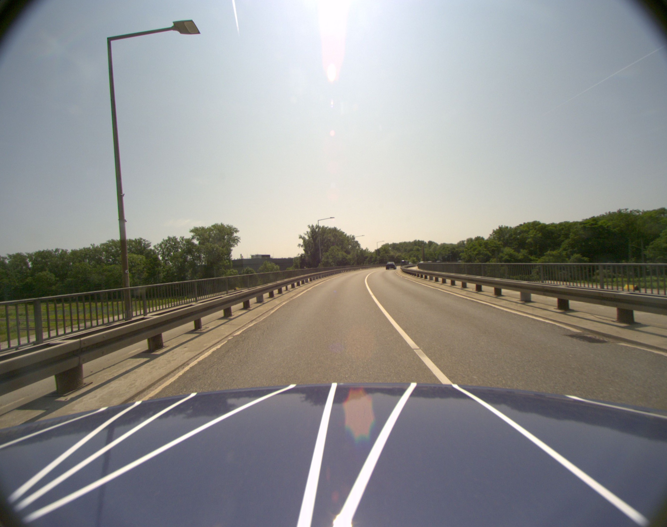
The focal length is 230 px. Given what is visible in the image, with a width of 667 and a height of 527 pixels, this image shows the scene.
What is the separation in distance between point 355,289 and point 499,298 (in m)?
7.69

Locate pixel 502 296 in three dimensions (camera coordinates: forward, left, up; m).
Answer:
(9.42, -6.75, -1.20)

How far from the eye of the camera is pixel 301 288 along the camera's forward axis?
15488 millimetres

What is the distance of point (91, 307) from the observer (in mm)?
5702

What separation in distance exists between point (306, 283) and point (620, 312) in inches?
633

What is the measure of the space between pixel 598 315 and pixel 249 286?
14.8 m

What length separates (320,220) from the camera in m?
36.5

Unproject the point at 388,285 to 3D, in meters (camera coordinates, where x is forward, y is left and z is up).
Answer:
(16.62, -3.78, -1.36)

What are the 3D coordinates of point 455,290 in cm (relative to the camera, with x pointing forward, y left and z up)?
(1170, -602, -124)

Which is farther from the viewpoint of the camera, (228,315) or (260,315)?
(260,315)

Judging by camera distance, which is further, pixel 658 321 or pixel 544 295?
pixel 544 295

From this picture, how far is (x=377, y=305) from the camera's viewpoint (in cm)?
900

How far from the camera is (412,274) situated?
2337 centimetres

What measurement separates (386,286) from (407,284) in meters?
1.98

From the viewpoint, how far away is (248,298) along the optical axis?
7623mm

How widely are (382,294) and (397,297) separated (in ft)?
4.47

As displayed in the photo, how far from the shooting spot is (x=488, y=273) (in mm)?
14159

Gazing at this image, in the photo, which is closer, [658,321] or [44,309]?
[658,321]

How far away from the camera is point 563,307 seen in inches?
241

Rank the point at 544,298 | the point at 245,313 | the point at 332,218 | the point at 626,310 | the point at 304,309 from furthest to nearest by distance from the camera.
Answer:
the point at 332,218 → the point at 304,309 → the point at 245,313 → the point at 544,298 → the point at 626,310

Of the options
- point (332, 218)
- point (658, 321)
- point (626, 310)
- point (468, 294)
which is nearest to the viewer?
point (658, 321)

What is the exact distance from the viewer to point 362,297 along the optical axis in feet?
36.4

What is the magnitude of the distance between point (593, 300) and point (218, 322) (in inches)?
364
